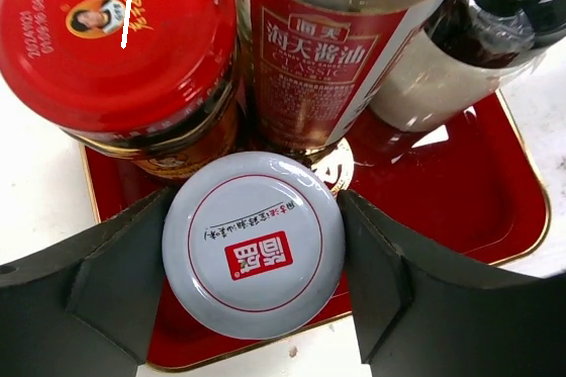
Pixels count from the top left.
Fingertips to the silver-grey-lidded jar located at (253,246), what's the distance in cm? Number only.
3.9
